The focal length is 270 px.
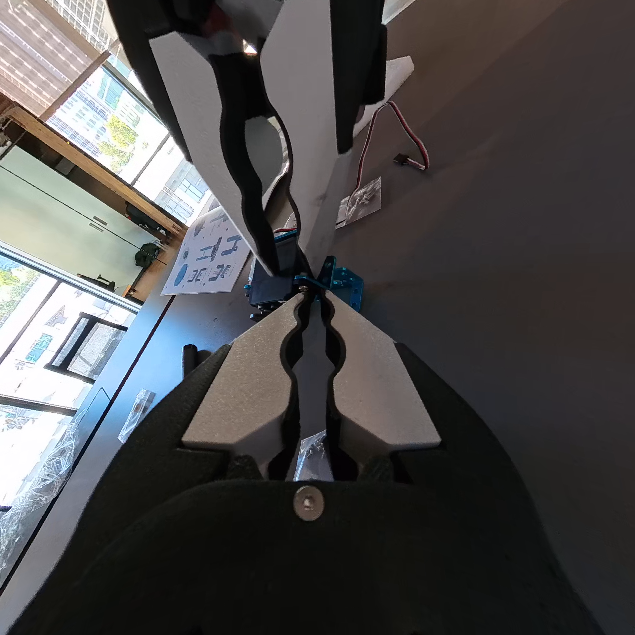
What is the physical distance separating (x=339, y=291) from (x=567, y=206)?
0.409ft

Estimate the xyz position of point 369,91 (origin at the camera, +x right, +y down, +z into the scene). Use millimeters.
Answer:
(21, -89, 105)

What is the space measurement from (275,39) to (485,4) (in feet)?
1.118

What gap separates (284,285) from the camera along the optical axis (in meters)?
0.155

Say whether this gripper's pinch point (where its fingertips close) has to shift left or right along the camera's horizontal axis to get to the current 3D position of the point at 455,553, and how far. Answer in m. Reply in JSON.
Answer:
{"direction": "right", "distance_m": 0.023}

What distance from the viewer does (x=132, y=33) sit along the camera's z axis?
0.314 ft

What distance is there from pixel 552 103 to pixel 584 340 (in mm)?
158

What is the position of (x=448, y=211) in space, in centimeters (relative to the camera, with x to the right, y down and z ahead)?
(8.6, -7.0, 17.6)

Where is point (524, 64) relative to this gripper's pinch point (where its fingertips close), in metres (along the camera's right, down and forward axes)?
(0.151, -0.169, 0.041)

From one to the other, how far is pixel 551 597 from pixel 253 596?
0.047 m

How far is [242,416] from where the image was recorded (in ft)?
0.232

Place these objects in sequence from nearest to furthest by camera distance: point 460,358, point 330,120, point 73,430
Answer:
1. point 330,120
2. point 460,358
3. point 73,430

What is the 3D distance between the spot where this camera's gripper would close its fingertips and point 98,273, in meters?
3.991

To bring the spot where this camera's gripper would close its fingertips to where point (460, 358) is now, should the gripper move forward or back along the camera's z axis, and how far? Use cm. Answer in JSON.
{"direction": "back", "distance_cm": 2.3}

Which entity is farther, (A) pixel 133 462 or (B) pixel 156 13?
(B) pixel 156 13

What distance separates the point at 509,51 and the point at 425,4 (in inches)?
10.60

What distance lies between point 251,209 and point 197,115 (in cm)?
4.0

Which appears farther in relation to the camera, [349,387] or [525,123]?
[525,123]

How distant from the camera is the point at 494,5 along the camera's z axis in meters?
0.256

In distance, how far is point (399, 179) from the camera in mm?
225

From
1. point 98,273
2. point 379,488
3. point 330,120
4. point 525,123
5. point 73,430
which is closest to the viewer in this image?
point 379,488

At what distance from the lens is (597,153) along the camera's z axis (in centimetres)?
13.4

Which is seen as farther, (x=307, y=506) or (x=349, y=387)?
(x=349, y=387)

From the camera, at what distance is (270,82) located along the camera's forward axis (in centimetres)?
9.1

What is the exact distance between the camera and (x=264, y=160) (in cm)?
14.2

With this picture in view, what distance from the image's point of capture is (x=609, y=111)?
140mm

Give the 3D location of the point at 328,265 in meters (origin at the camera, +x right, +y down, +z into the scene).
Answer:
(0.007, -0.032, 0.165)
